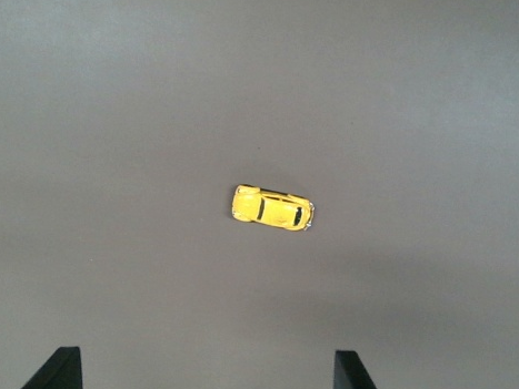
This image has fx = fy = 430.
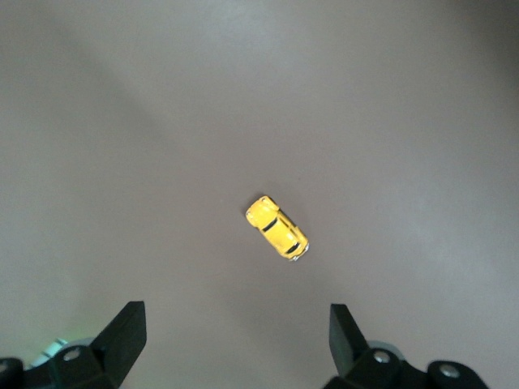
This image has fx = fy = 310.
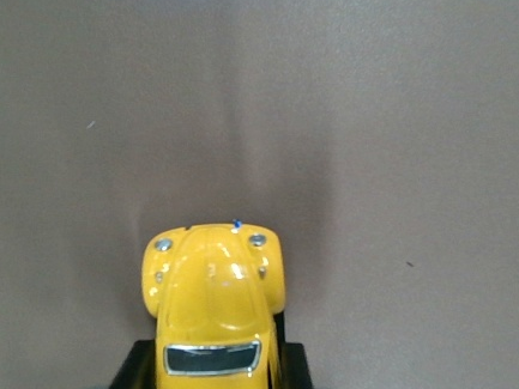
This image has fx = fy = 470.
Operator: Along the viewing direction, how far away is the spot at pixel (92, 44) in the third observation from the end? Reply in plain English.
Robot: 552 millimetres, roughly.
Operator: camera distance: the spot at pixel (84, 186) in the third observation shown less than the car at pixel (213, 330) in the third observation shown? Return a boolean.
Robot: false
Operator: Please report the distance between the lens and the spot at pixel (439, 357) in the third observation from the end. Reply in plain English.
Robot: 647 millimetres from the camera.
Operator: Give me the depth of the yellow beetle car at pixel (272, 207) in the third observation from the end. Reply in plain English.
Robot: That's 562 millimetres.
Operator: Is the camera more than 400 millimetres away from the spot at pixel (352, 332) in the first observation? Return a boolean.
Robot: true
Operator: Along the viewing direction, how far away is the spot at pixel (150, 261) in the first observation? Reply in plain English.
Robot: Close to 606 millimetres.
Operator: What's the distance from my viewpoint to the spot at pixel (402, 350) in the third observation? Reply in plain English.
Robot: I'd estimate 173 millimetres.
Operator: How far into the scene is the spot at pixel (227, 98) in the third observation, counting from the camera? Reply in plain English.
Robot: Estimated at 164 millimetres.
